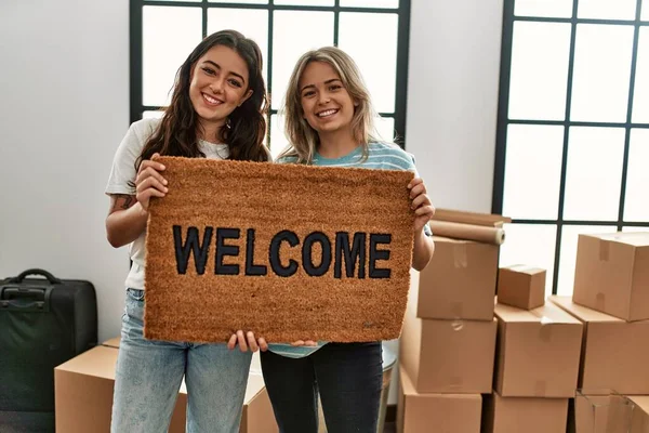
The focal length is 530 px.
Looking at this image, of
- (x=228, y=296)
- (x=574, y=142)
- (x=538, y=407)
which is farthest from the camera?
(x=574, y=142)

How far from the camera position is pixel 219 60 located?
1235 millimetres

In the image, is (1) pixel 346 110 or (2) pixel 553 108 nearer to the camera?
(1) pixel 346 110

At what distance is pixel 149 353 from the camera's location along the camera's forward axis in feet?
3.96

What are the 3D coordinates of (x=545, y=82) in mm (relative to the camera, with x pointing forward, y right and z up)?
(2332, 974, 588)

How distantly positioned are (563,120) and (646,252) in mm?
712

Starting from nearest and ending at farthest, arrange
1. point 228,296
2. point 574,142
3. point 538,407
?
point 228,296, point 538,407, point 574,142

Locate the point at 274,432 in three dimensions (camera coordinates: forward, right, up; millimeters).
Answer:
(2006, -190, -817)

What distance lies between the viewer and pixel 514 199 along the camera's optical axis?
7.79 ft

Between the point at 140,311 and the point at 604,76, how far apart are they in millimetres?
2186

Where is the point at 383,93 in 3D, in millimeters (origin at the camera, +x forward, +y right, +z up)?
(2322, 258, 538)

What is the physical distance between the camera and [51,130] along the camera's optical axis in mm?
2246

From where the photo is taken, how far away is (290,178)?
3.74 ft

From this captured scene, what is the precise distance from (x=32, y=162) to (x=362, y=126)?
1.64 metres

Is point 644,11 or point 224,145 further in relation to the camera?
point 644,11

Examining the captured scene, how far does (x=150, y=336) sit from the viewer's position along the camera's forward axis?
1126 millimetres

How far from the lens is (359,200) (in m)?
1.17

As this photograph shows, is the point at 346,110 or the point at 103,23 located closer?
the point at 346,110

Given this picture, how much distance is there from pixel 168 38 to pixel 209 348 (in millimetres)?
1544

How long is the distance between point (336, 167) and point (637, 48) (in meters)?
1.91

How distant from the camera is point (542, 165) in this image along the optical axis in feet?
7.80

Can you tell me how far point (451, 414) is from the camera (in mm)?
2012

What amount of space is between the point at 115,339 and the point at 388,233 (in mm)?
1613
